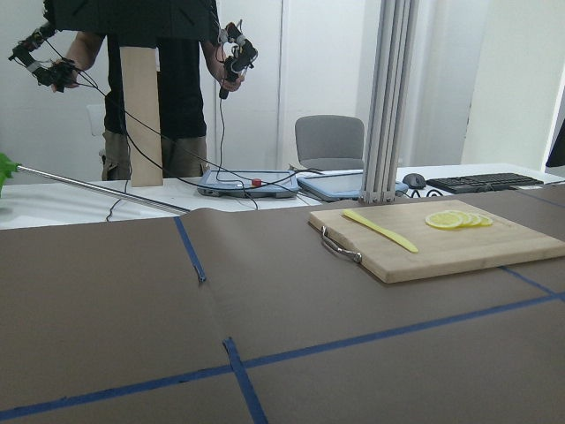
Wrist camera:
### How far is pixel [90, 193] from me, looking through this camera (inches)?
45.0 inches, roughly.

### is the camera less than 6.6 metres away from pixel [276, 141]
Yes.

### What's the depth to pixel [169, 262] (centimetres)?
It's roughly 53.7 centimetres from the lens.

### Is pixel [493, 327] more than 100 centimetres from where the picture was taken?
No.

